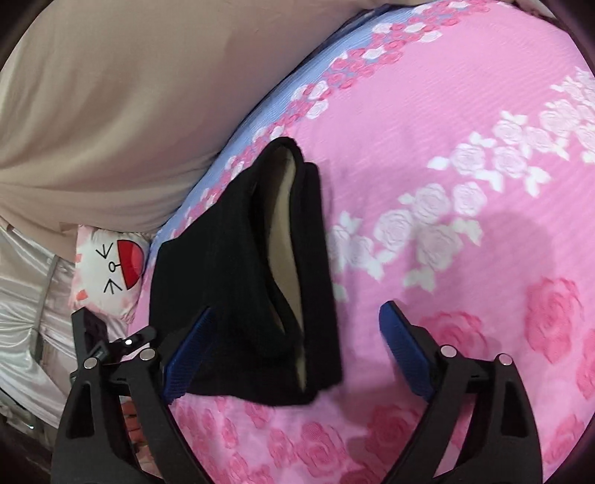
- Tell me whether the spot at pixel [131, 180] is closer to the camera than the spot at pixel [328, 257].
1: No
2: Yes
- 1
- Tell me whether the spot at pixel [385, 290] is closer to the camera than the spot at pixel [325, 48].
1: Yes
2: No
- 1
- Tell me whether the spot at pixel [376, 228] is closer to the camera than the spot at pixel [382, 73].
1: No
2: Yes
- 2
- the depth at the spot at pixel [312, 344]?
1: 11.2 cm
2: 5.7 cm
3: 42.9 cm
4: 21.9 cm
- 1
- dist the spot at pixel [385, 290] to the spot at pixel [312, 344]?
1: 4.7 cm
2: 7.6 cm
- 1
